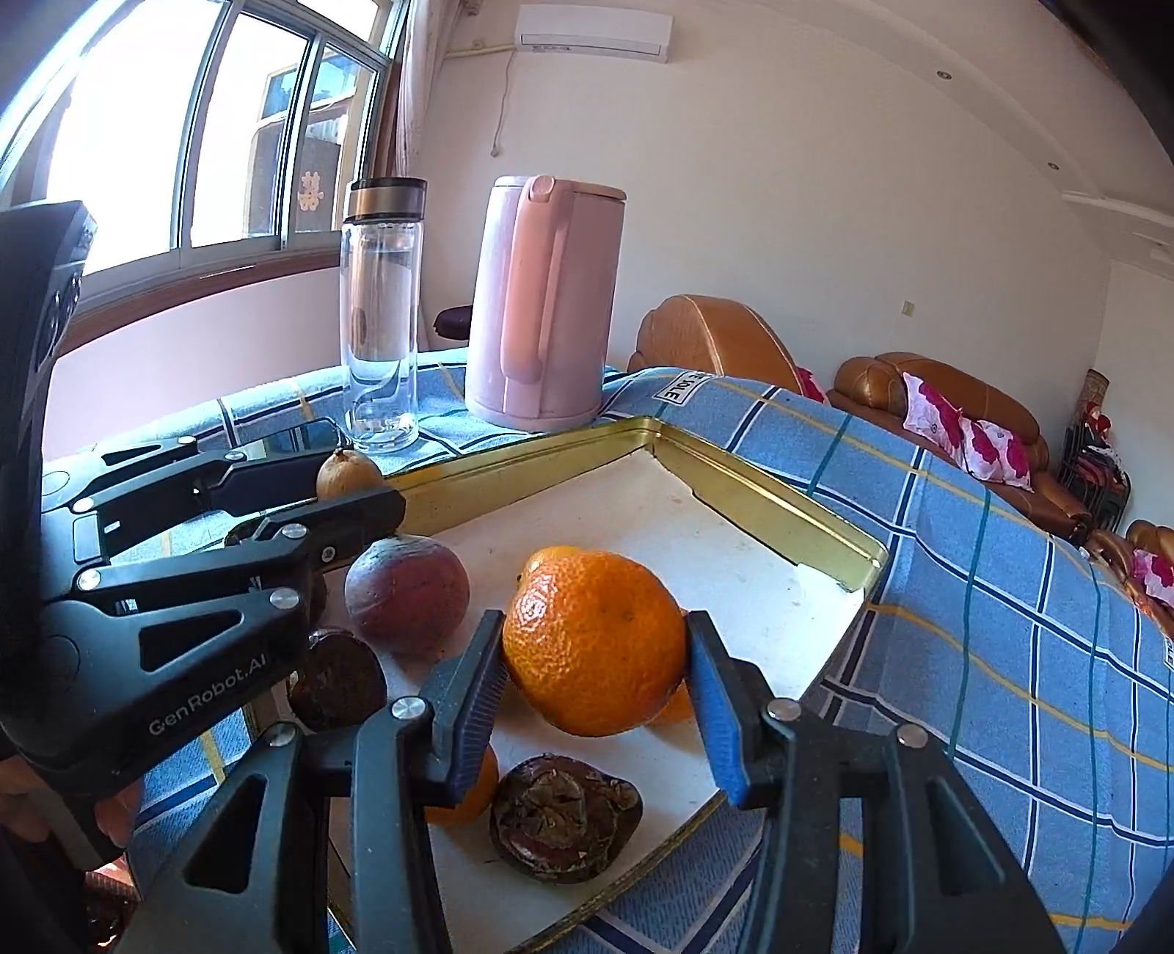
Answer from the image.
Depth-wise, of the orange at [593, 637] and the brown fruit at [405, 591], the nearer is the orange.
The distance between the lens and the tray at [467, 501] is 24.8 centimeters.
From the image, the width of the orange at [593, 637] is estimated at 4.3 centimeters.
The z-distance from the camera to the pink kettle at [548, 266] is 28.5 centimeters.
